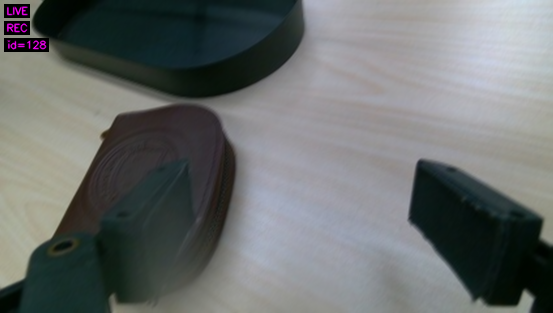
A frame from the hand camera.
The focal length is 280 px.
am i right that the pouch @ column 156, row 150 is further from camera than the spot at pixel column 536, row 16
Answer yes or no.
no
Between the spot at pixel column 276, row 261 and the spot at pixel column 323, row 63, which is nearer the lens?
spot at pixel column 276, row 261
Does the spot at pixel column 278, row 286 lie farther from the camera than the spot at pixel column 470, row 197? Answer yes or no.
yes
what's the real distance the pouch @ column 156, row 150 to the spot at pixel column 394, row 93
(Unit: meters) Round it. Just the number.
0.15
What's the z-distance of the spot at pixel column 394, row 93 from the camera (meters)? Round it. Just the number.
0.18
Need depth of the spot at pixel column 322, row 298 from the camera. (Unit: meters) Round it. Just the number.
0.13
